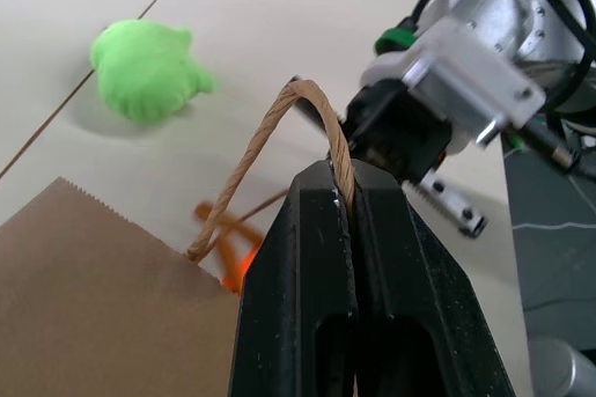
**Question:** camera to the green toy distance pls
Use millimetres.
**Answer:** 322 mm

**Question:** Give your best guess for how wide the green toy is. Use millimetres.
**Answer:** 76 mm

